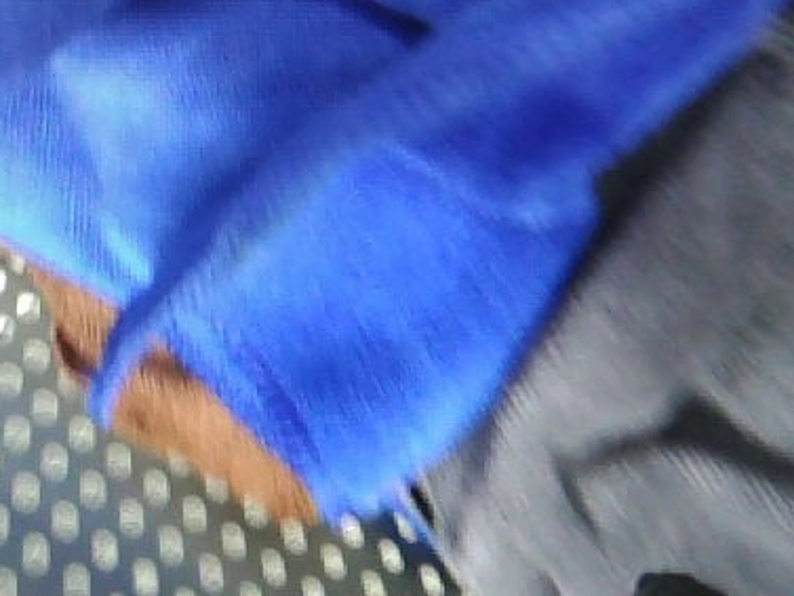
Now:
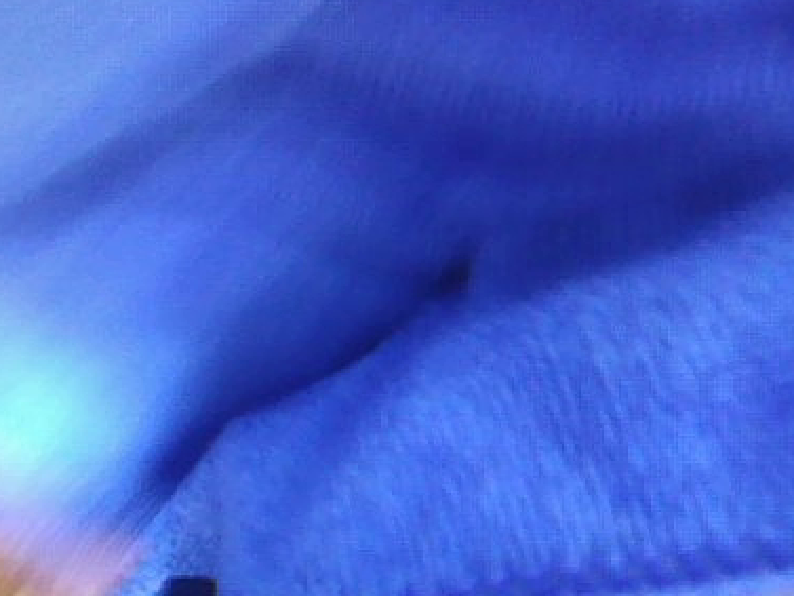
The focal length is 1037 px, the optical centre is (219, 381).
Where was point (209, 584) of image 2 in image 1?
on the gripper
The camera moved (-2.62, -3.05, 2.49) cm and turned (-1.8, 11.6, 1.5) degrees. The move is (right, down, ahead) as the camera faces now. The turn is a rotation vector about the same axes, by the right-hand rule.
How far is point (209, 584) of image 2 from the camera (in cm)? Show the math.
In image 1: it moves with the camera, so can't triangulate
Estimated depth ≈ 11.4 cm
